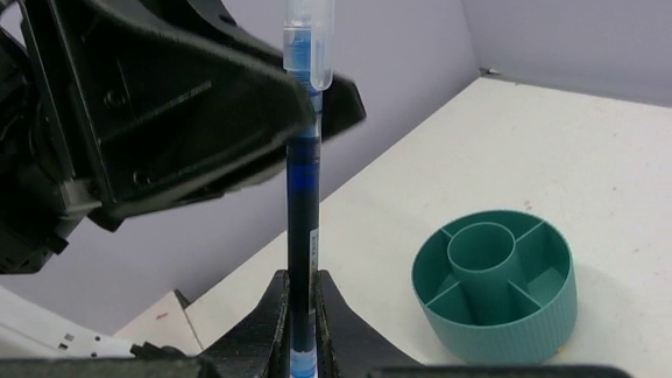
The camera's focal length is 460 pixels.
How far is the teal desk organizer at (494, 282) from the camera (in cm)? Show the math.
Physical span ≈ 14.6 cm
Opposite edges: (414, 287), (575, 287)
Span in pixels = 575 − 414 = 161 px
Distance from the camera = focal length × physical span / span in pixels = 460 × 14.6 / 161 = 41.7 cm
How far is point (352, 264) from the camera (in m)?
0.665
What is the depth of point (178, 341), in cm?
69.8
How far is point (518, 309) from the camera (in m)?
0.427
